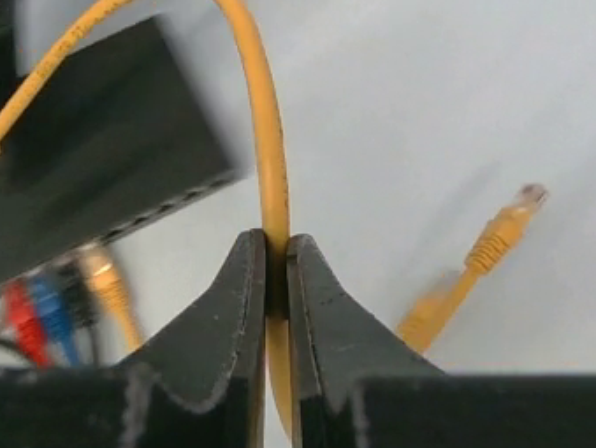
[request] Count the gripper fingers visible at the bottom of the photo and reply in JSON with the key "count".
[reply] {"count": 2}
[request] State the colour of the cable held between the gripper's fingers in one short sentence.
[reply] The cable is yellow-orange.
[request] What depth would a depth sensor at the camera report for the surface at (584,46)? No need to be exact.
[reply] 38cm
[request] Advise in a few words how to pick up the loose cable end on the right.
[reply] Grip gently behind the clear tip.
